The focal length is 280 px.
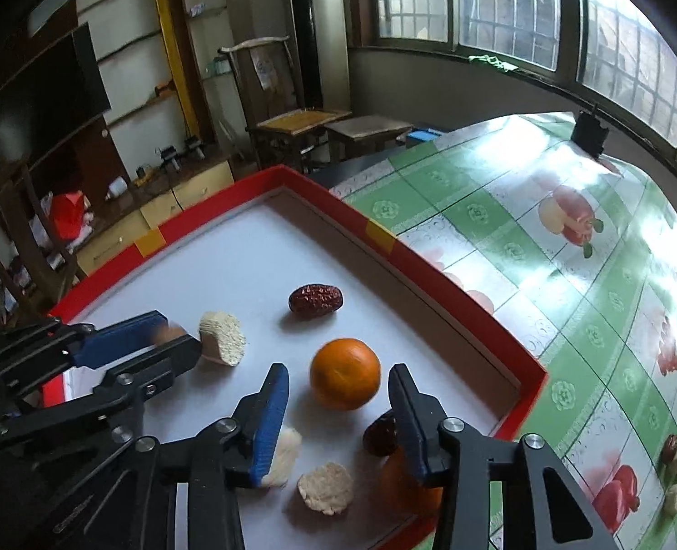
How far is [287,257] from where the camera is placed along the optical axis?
0.200 m

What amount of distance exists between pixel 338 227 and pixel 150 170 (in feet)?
6.030

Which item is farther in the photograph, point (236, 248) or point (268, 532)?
point (236, 248)

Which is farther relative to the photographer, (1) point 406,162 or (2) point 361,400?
(1) point 406,162

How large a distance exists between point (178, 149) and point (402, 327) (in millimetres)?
1944

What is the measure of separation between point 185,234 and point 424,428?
0.751 feet

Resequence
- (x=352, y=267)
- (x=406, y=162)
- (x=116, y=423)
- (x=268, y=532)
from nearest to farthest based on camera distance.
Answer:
1. (x=116, y=423)
2. (x=268, y=532)
3. (x=352, y=267)
4. (x=406, y=162)

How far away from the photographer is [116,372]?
8.1 centimetres

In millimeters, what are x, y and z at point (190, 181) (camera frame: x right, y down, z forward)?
(-812, -537, 1338)

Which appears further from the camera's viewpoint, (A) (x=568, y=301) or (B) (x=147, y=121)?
(B) (x=147, y=121)

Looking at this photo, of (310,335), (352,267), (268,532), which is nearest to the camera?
(268,532)

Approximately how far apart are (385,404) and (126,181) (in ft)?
6.641

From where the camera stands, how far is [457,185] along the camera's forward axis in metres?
0.243

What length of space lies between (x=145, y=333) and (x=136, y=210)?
1.543 metres

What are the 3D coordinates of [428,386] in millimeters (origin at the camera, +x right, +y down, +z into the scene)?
(48, 59, 136)

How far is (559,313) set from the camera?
165mm

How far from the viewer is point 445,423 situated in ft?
0.235

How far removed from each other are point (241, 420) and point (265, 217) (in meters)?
0.187

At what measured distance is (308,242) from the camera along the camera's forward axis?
209 millimetres

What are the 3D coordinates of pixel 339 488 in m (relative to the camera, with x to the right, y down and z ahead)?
(0.001, 0.088, 0.092)

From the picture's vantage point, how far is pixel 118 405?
0.068m

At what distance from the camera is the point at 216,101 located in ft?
4.782

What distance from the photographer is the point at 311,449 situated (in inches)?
4.53
